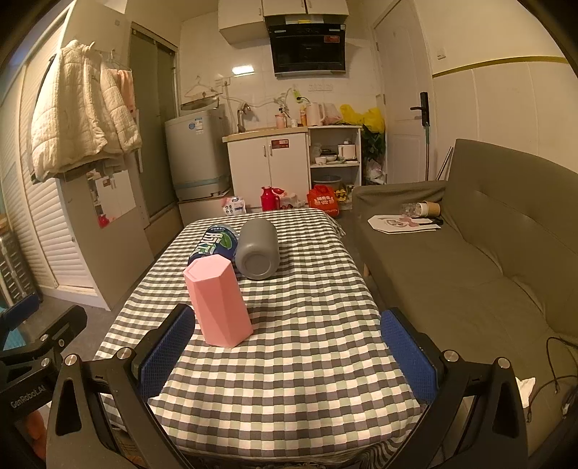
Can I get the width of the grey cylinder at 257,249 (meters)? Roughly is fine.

0.06 meters

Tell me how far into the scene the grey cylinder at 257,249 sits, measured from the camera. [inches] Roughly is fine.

13 inches

